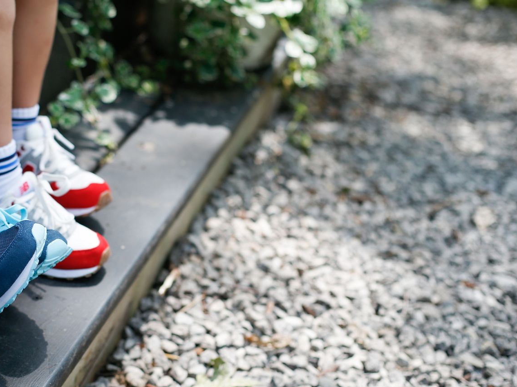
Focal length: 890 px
### Estimate the camera's range to the white and red sneaker at column 61, row 223. Roughly is fine.
About 39 inches.

### Please identify which of point column 9, row 273 and point column 189, row 367 is nearest the camera.
Point column 9, row 273.

### Can you tell how far point column 184, row 306 is from the camera? Roughly is fine.
About 45 inches.

